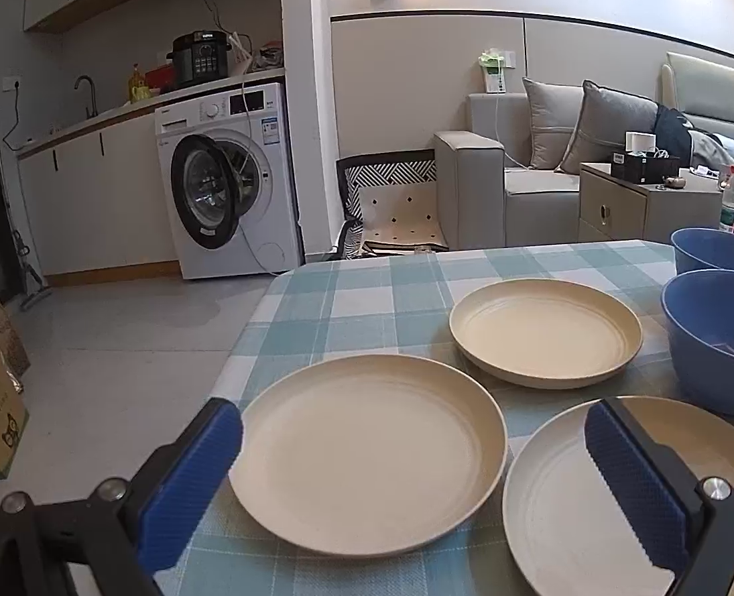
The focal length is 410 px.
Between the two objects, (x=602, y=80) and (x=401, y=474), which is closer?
(x=401, y=474)

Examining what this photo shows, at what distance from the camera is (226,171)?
139.1 centimetres

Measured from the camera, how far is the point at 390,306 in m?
0.504

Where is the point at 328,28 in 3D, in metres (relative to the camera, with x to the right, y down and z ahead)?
(-0.233, -1.369, 1.775)

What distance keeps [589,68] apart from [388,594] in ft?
8.176

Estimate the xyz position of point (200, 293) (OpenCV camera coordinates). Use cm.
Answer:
(-76.3, -1.5, 177.5)

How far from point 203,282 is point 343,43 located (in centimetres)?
142.5

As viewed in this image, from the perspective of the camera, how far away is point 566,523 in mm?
199

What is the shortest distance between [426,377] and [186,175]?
1.630 metres

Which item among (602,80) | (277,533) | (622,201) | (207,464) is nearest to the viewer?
(207,464)

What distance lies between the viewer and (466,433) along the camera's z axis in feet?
0.958

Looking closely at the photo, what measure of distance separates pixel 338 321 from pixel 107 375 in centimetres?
119.5

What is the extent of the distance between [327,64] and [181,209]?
969mm

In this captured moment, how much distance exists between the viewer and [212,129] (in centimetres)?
154.5

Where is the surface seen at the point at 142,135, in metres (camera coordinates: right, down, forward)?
(-1.108, -0.757, 1.662)

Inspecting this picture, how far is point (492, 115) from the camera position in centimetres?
185.5

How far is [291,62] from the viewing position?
1467 millimetres

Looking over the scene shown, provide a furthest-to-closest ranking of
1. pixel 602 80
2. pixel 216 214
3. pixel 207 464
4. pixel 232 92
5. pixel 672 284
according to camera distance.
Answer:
pixel 602 80, pixel 216 214, pixel 232 92, pixel 672 284, pixel 207 464

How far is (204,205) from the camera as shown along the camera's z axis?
1.656 metres

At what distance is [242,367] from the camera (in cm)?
41.2

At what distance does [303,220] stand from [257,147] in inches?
14.99

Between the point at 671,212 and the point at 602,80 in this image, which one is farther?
the point at 602,80

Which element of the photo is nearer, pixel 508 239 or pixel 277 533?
pixel 277 533
